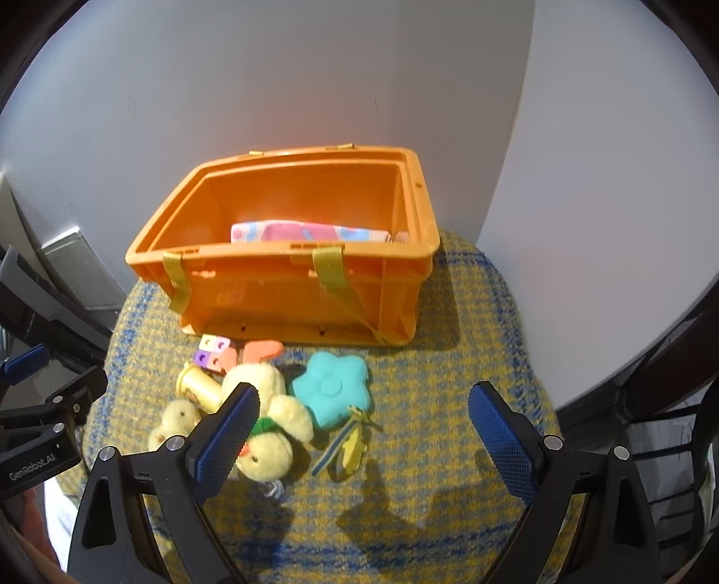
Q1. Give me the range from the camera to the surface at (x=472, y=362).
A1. 28.9 centimetres

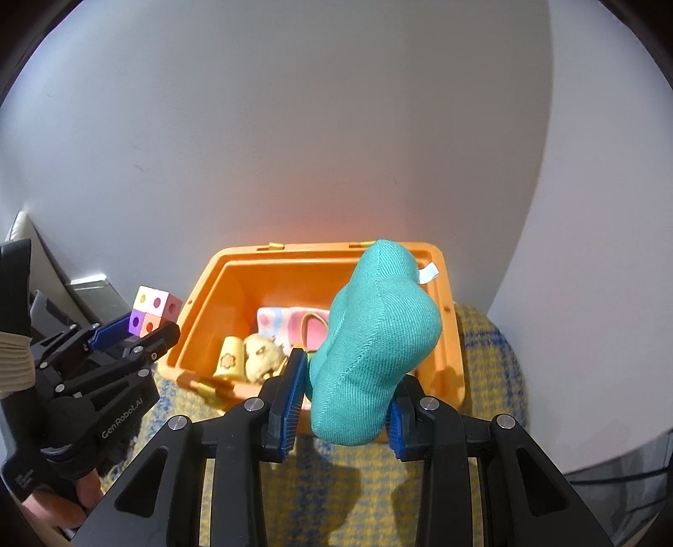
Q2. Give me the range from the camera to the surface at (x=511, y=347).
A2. 36.4 centimetres

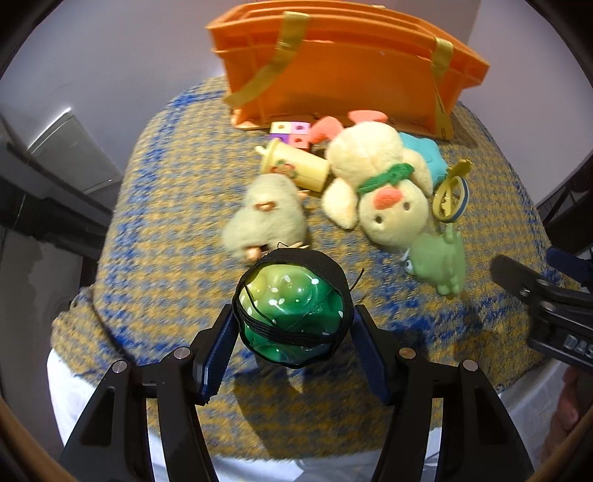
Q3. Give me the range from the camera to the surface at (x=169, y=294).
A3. 16.2 centimetres

